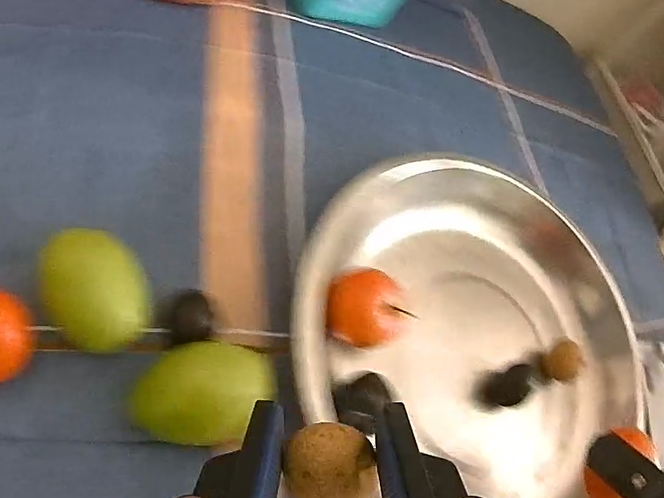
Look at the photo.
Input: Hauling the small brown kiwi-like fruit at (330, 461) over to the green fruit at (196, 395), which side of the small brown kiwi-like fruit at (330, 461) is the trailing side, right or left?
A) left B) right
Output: B
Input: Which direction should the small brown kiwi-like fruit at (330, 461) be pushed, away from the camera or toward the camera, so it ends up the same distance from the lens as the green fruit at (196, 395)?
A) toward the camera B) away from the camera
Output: B
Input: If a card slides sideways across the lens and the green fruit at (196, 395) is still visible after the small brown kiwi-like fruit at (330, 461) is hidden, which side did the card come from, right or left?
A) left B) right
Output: B
